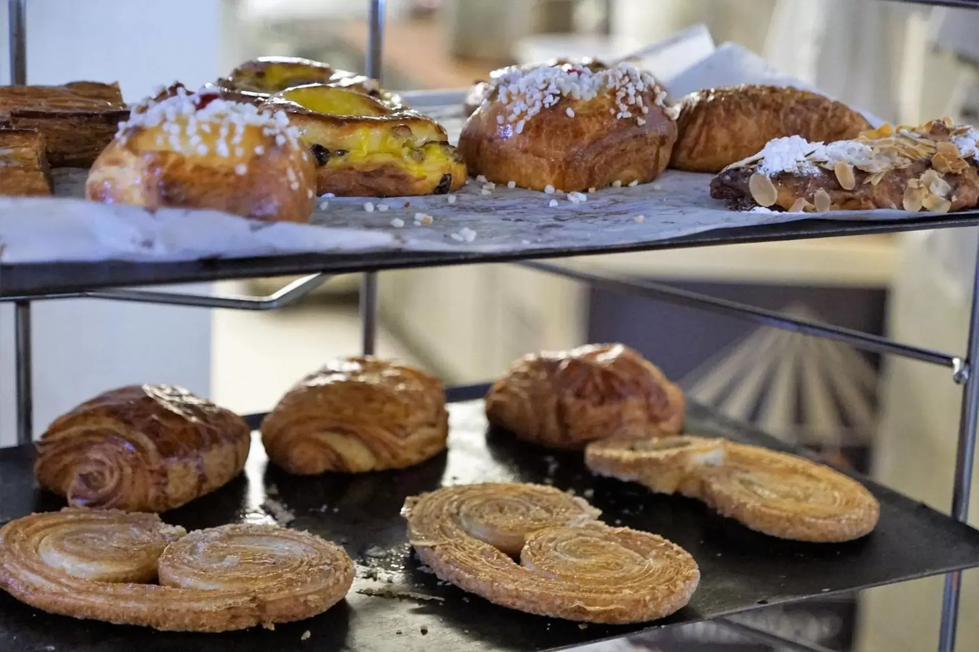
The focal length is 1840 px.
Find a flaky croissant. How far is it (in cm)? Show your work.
Pixel: (142, 449)
Endpoints: (34, 463), (250, 438)
Size in pixels = √((250 − 34)² + (463 − 438)²) = 217 px
Physical size ≈ 10.3 cm
Depth = focal length × physical size / size in pixels = 1840 × 10.3 / 217 = 87.3 cm
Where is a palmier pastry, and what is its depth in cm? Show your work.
Pixel: (548, 554)
Endpoints: (404, 516), (692, 592)
Size in pixels = √((692 − 404)² + (592 − 516)²) = 298 px
Physical size ≈ 13.3 cm
Depth = focal length × physical size / size in pixels = 1840 × 13.3 / 298 = 82.1 cm
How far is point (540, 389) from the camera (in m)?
1.00
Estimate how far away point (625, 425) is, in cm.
98.5
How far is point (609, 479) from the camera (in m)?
0.94
